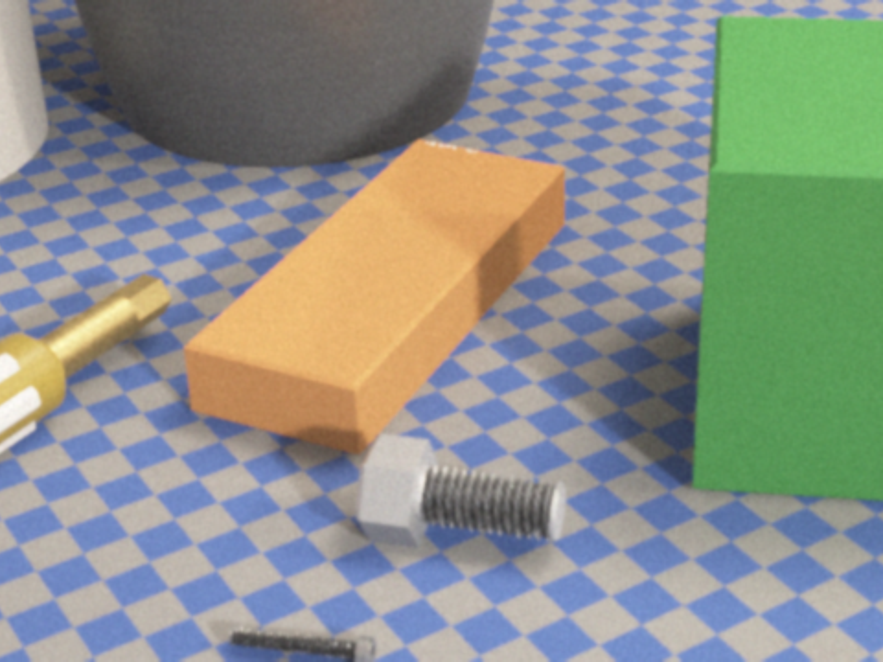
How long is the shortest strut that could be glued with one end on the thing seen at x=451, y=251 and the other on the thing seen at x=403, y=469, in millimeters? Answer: 12
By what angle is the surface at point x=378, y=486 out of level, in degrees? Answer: 60
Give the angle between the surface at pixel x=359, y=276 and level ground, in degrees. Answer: 0
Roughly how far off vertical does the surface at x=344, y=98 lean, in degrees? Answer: 13
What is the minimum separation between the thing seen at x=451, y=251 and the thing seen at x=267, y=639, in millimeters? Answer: 49
